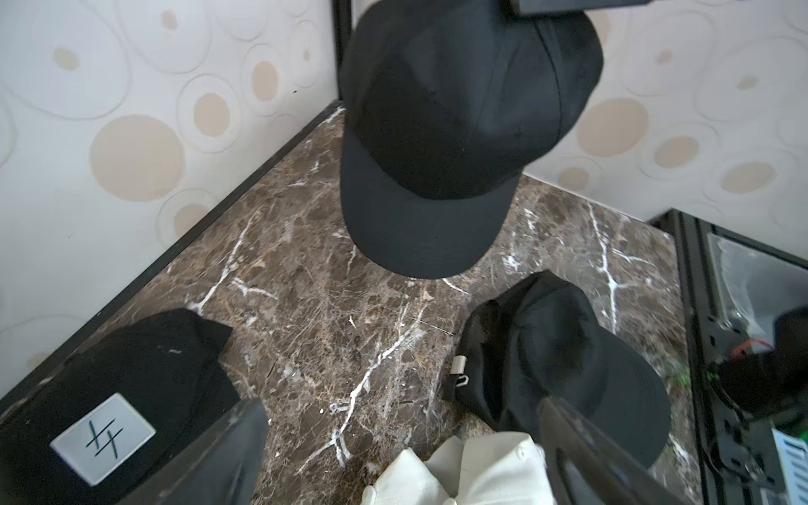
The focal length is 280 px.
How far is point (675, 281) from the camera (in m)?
0.462
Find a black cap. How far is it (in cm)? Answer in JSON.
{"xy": [537, 348], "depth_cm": 30.5}
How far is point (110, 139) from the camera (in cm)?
32.3
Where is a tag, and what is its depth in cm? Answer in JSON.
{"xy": [105, 437], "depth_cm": 24.2}
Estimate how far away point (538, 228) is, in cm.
49.1
